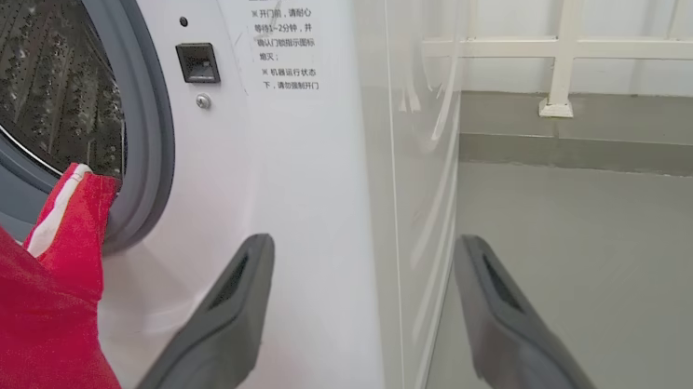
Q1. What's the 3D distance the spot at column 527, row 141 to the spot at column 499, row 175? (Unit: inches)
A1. Approximately 4.2 inches.

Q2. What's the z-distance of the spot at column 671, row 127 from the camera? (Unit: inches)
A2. Approximately 42.7 inches.

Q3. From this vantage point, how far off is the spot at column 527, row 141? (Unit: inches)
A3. Approximately 44.3 inches.

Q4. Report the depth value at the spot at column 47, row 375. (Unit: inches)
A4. Approximately 11.5 inches.

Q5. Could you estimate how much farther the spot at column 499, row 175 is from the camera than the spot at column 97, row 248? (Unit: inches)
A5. Approximately 30.0 inches.

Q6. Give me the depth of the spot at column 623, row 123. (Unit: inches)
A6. Approximately 44.2 inches.

